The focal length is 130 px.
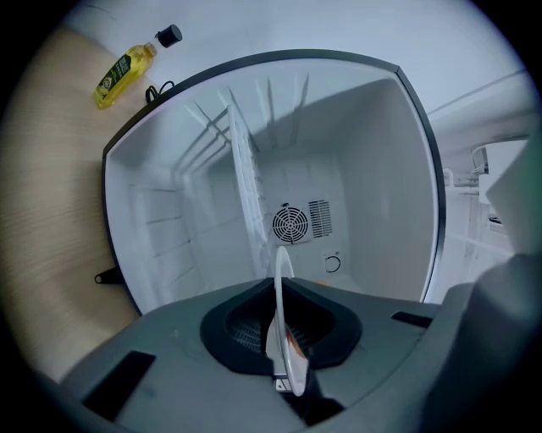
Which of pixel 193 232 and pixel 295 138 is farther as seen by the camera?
pixel 193 232

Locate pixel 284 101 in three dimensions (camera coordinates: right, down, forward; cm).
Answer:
(1.3, -13.5, 12.0)

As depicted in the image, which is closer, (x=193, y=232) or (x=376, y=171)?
(x=376, y=171)

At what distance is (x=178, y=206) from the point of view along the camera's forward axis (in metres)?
0.26

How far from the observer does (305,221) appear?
28.2 centimetres

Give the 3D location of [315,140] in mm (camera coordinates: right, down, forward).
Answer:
(84, -149, 225)

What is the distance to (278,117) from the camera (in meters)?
0.15

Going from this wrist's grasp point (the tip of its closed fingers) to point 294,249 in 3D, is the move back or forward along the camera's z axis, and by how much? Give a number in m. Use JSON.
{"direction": "forward", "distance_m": 0.186}

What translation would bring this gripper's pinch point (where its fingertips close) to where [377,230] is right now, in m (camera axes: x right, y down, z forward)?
(0.166, -0.029, 0.068)

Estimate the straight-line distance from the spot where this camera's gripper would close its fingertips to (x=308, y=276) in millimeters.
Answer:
231

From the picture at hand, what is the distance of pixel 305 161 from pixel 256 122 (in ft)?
0.50

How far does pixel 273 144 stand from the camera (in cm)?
22.5

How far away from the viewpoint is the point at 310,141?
228 mm

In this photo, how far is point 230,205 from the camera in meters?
0.29

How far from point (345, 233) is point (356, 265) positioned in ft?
0.27

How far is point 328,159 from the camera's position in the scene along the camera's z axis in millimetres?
268

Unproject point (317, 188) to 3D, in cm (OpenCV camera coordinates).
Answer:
(10.0, -6.3, 27.8)

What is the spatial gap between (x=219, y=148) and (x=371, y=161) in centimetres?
25.3

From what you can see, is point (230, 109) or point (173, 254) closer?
point (230, 109)

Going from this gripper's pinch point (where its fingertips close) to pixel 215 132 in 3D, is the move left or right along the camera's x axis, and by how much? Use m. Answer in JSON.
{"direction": "left", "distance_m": 0.090}

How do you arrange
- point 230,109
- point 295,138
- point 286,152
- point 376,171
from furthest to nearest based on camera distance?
point 286,152, point 295,138, point 376,171, point 230,109

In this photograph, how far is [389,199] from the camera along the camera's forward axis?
14.1 cm

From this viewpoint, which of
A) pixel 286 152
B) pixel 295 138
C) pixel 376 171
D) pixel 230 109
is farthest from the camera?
pixel 286 152

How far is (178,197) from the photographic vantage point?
259 millimetres

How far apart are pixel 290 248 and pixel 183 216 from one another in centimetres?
26.8

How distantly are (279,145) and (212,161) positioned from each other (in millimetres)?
143

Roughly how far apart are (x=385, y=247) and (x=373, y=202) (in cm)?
7.5
